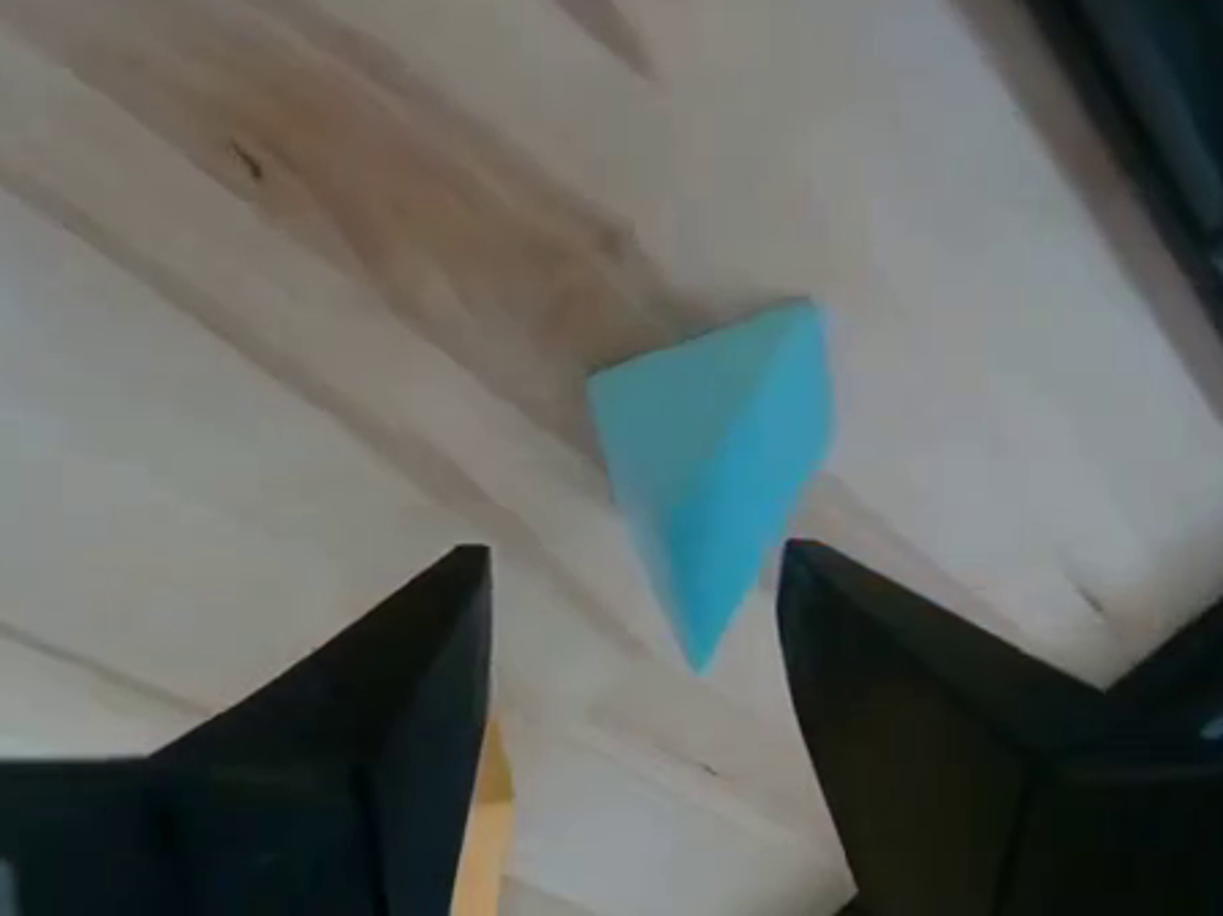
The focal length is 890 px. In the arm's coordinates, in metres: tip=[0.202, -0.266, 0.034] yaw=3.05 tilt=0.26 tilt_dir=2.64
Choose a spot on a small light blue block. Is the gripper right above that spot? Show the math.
Small light blue block: pixel (713, 409)
Where the gripper would land: (545, 420)
Error right in the picture: about 0.026 m
Error up in the picture: about 0.005 m
Picture right, in the arm's axes = (cos(yaw), sin(yaw)) = (cos(3.05), sin(3.05)) = (-0.996, 0.091)
Picture up, in the arm's axes = (-sin(yaw), cos(yaw)) = (-0.091, -0.996)
Move = error right * picture right + error up * picture up = 0.026 * (-0.996, 0.091) + 0.005 * (-0.091, -0.996) = (-0.026, -0.003) m
New position = tip + move = (0.202, -0.266) + (-0.026, -0.003) = (0.176, -0.269) m
Distance to move = sqrt((-0.026)^2 + (-0.003)^2) = 0.026 m
Lined up (within 0.02 m)? 0.026 >= 0.02, so no
